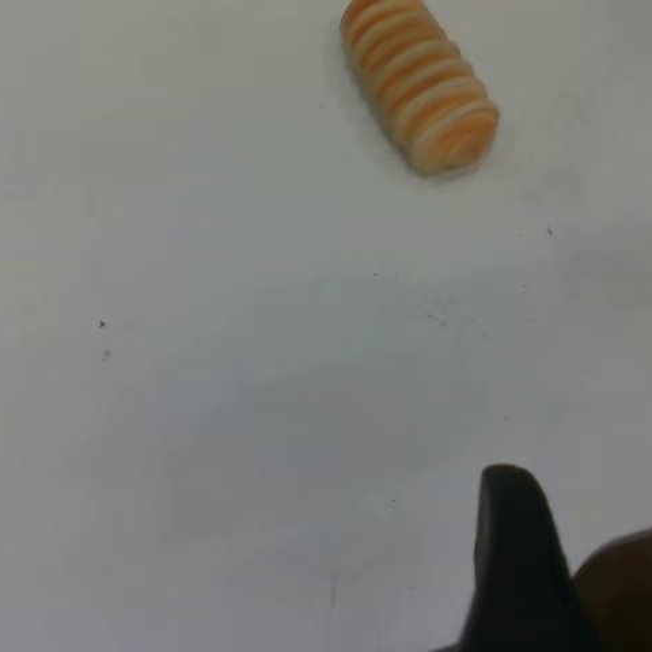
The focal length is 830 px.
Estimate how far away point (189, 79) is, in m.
0.583
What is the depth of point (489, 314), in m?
0.481
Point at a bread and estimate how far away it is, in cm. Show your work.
Pixel: (436, 109)
Edges: (375, 106), (459, 50)
Apparent size = √((459 − 375)² + (106 − 50)²) = 101 px
True size ≈ 6.2 cm
Distance = focal length × true size / apparent size = 830 × 6.2 / 101 = 51.0 cm
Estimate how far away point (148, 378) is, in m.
0.479
